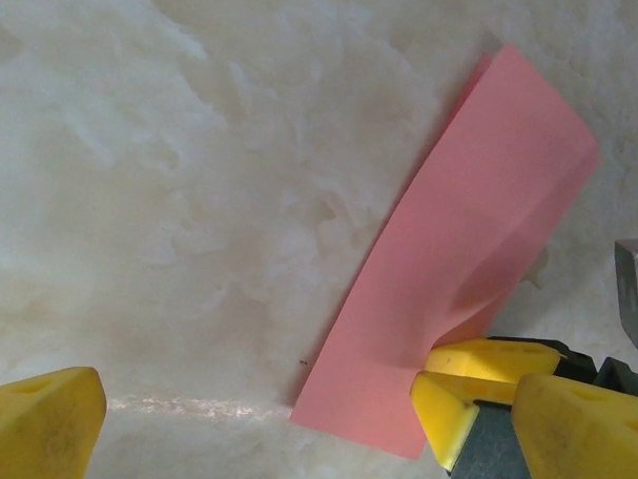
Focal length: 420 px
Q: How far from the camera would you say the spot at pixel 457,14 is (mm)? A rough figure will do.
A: 194
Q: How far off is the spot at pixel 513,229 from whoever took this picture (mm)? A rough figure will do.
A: 238
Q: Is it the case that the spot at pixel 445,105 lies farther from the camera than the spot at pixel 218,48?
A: yes
